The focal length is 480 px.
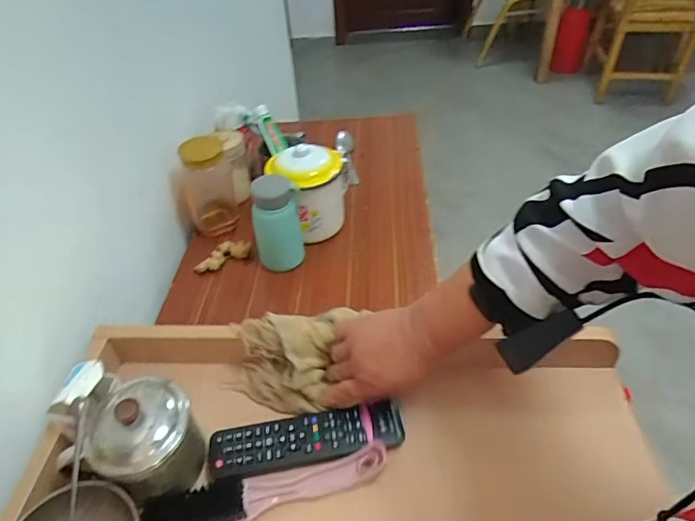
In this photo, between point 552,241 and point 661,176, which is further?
point 552,241

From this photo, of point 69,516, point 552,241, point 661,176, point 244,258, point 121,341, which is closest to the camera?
point 661,176

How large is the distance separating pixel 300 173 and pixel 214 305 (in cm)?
25.9

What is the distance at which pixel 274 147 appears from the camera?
88.7cm

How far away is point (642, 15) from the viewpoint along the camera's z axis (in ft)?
6.337

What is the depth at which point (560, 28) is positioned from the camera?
223.8 centimetres

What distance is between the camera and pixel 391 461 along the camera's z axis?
482 millimetres

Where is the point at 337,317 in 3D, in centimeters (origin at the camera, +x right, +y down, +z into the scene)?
(-1.3, 6.6, 56.3)

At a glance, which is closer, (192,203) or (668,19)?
(192,203)

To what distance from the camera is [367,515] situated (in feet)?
1.495

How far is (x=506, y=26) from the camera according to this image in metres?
2.412

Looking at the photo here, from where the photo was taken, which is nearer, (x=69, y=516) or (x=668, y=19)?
(x=69, y=516)

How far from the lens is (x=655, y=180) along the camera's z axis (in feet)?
0.987

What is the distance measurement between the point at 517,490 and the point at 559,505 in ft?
0.114

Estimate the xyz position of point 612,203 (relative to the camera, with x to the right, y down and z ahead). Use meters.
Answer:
(0.180, -0.039, 0.338)

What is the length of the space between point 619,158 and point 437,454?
0.316 meters

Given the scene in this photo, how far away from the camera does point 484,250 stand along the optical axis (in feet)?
1.367

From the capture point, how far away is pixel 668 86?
2140mm

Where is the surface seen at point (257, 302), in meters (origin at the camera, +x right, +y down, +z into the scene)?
(-0.150, 0.068, 0.787)

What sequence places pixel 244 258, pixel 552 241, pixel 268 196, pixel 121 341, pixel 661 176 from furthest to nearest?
pixel 244 258 > pixel 268 196 > pixel 121 341 > pixel 552 241 > pixel 661 176

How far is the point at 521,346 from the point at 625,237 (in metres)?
0.124

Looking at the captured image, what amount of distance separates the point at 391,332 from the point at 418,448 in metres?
0.125

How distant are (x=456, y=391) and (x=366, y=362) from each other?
131mm
